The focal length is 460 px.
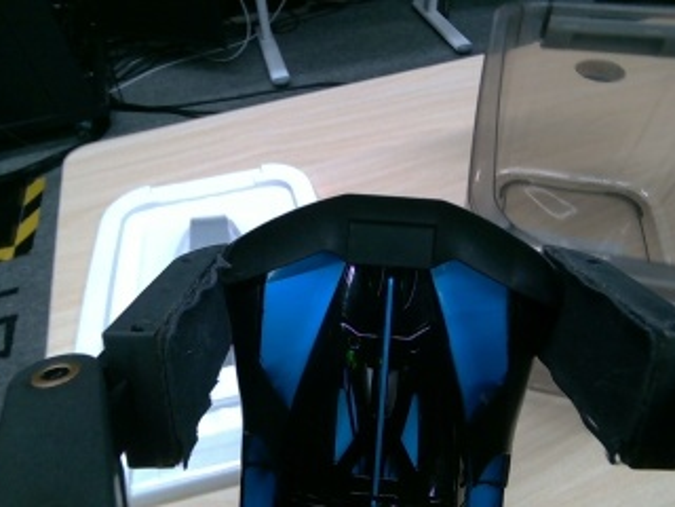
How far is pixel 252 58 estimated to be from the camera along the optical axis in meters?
1.923

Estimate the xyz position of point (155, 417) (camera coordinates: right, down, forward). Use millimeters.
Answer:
(-27, 24, 68)

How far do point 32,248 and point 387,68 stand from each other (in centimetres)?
135.6

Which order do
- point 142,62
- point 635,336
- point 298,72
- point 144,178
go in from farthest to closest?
point 142,62 → point 298,72 → point 144,178 → point 635,336

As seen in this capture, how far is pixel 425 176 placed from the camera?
0.386 metres

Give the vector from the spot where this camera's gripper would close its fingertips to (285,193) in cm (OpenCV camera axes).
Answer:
(-5.4, -5.7, 26.6)

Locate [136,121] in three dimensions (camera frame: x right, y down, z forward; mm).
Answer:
(-721, -472, 1647)

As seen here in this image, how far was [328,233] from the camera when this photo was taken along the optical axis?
8.3cm

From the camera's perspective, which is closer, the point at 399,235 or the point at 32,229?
the point at 399,235

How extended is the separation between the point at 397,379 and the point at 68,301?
1.006ft

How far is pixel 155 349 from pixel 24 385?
1.7 centimetres

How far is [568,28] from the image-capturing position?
11.82 inches

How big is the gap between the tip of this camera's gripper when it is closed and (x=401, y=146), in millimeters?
322

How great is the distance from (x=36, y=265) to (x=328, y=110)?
43.25 inches

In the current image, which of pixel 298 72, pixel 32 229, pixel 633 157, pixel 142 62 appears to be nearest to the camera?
pixel 633 157

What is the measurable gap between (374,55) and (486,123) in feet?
5.965

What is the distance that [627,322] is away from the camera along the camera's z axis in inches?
2.72

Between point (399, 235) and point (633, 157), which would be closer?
point (399, 235)

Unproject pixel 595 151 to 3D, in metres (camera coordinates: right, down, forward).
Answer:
(0.203, -0.080, 0.354)

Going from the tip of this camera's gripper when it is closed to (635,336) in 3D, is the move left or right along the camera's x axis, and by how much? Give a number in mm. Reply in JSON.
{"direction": "right", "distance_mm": 33}

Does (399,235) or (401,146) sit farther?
(401,146)

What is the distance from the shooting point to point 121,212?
36.5 cm

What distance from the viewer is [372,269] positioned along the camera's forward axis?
0.280 feet

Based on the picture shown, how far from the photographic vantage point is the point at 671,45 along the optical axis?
291 millimetres

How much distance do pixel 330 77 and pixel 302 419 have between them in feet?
6.018

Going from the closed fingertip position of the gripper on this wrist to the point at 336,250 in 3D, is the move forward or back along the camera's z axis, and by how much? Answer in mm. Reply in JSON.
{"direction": "back", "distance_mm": 30}

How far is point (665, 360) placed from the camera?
63mm
